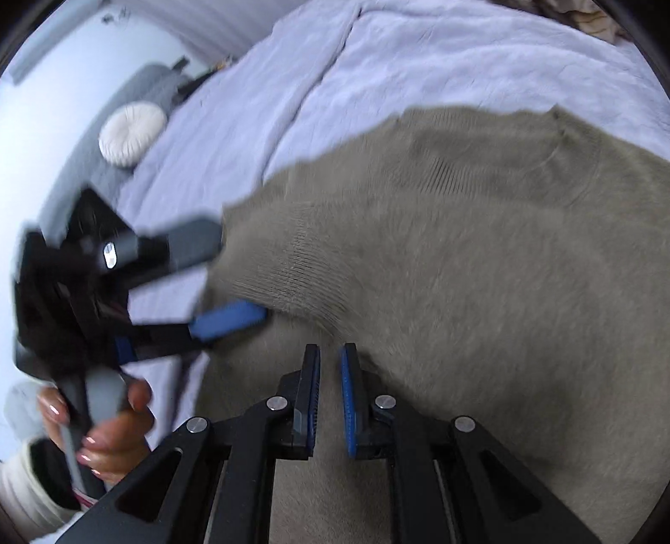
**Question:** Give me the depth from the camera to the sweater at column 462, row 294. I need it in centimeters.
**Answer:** About 10.9 cm

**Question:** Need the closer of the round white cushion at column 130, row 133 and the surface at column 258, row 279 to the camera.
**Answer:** The surface at column 258, row 279

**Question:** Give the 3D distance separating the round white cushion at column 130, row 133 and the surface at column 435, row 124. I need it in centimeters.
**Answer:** About 128.1 cm

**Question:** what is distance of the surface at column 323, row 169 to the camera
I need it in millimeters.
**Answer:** About 197 mm

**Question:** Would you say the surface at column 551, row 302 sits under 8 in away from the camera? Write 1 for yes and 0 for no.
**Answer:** 1

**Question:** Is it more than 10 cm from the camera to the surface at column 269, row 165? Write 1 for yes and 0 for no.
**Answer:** 1

